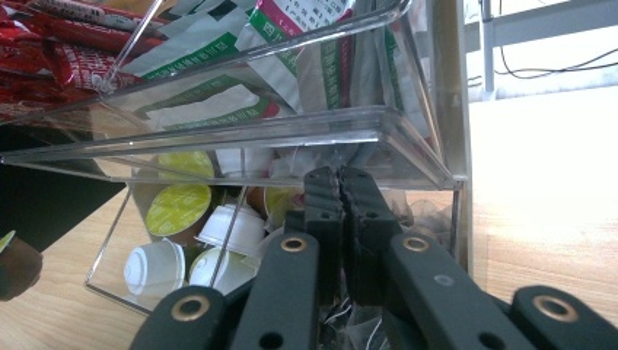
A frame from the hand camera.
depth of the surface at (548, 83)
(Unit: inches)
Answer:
Looks like 57.9 in.
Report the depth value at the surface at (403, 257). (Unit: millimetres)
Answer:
It's 68 mm away.
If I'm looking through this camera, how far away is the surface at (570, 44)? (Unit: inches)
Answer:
Around 59.7 in.
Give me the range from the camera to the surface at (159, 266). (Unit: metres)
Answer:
Maybe 0.248 m.
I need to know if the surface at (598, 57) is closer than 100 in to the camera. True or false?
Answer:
True
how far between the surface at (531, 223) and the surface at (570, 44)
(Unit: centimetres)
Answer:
Best guess: 180.3 cm.
